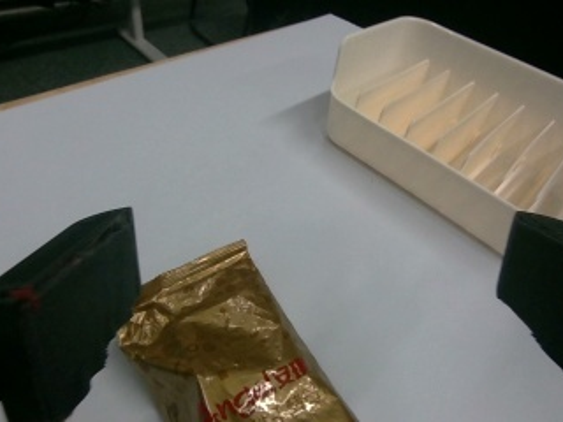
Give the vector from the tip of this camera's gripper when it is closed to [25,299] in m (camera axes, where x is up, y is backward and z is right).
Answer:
(-0.005, 0.061, -0.045)

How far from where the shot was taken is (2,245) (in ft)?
0.814

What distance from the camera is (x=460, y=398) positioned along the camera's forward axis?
0.222 meters

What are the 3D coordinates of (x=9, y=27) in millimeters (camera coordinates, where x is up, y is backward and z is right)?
(828, -1711, -1224)

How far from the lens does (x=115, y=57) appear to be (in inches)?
65.18

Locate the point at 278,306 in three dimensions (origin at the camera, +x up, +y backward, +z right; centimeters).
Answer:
(-5.7, -22.6, -0.2)

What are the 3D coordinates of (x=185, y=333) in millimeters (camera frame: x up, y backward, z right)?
(-63, -197, -50)

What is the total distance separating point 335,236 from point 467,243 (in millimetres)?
109

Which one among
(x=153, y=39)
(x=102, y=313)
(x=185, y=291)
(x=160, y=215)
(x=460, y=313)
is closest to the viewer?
(x=102, y=313)

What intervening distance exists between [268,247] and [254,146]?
11.5 centimetres

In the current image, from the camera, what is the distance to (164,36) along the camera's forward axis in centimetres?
179.4

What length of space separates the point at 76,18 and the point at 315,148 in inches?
79.06

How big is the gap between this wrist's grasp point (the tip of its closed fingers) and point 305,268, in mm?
160

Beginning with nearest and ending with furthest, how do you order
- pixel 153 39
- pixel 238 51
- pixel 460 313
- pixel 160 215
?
pixel 460 313 → pixel 160 215 → pixel 238 51 → pixel 153 39

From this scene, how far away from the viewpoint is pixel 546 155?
0.332m

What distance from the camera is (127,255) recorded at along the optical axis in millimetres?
78

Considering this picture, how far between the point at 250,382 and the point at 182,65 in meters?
0.367

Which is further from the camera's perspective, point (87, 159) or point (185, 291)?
point (87, 159)

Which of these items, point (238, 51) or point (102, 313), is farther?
point (238, 51)

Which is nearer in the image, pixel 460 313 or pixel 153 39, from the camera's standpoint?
pixel 460 313

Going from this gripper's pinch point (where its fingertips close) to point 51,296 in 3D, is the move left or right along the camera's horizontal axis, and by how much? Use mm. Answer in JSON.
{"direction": "left", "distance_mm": 44}

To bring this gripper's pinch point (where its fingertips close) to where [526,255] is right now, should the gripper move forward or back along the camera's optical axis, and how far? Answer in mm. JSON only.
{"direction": "back", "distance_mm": 36}

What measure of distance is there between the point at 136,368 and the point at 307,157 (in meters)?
0.223

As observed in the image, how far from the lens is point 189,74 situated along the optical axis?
42.3 cm

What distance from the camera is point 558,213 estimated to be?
0.318 meters

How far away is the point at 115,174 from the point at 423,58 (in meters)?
0.316

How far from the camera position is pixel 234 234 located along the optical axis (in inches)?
11.06
